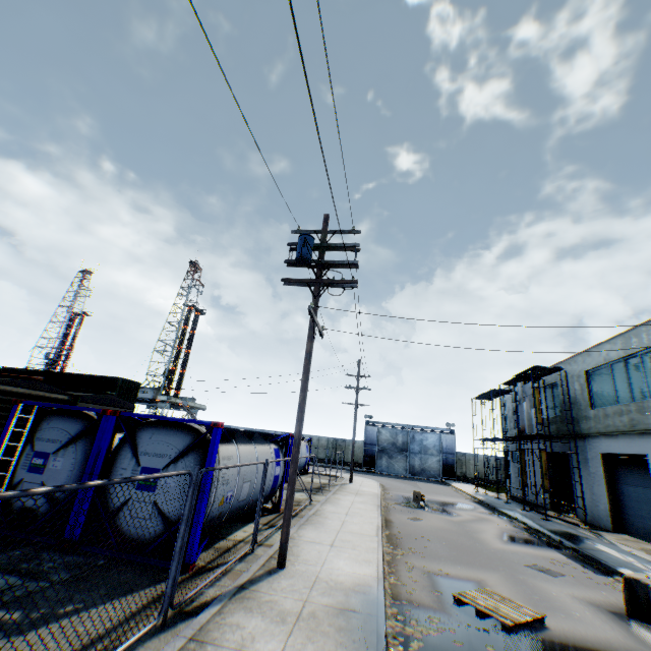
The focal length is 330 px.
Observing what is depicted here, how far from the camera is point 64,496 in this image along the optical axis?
7.86m

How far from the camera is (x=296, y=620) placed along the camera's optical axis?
544 centimetres

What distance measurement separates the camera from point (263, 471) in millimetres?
8836

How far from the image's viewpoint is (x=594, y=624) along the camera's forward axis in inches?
277

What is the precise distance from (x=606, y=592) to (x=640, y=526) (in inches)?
427

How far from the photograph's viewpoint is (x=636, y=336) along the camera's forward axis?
643 inches

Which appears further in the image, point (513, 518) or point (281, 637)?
point (513, 518)

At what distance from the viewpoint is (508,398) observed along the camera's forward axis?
1276 inches

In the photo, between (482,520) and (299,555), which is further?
(482,520)

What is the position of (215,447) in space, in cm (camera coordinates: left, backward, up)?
(259, -762, -285)

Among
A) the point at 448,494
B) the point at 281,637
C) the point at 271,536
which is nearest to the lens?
the point at 281,637

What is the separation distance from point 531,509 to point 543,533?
7.19 meters

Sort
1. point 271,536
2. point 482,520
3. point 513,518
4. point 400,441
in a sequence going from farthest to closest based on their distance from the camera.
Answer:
point 400,441
point 513,518
point 482,520
point 271,536

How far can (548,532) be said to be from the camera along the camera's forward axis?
15.2m

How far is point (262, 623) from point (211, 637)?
2.87 ft

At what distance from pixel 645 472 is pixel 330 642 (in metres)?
19.2

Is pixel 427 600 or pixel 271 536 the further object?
pixel 271 536

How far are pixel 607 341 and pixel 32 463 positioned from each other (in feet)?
83.9

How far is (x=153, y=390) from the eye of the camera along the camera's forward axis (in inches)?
2153

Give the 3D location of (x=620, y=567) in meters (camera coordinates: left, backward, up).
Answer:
(-9.89, -10.89, -8.08)

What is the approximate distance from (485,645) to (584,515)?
59.8 feet

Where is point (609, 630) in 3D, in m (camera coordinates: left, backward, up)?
(-5.97, -6.84, -6.40)

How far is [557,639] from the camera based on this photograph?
6230 mm
